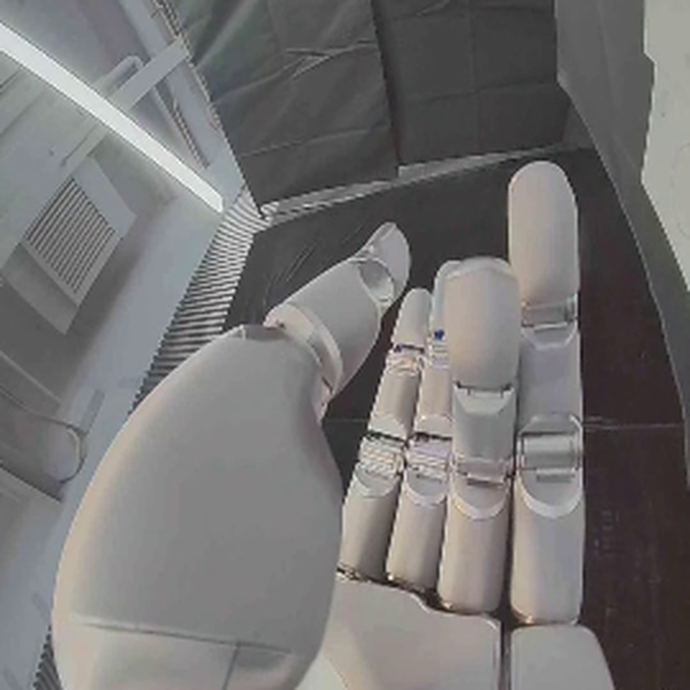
Q: Can you estimate how far the long ceiling light strip near 54,80 is from pixel 111,223, in meters?
A: Estimated: 0.77 meters.
Q: What's the depth to the long ceiling light strip near 54,80, in meters?
A: 0.94 meters.
Q: Quick one: depth of pixel 241,223, in meters?
A: That's 1.69 meters.
Q: Guess how far pixel 42,507 is from the lens. Answer in meters.
A: 1.15 meters, roughly.
Q: I wonder if pixel 374,31 is further away from the camera than pixel 463,182. Yes or no?
A: no
Q: i need the depth for pixel 111,223
Answer in meters.
A: About 1.62 meters.
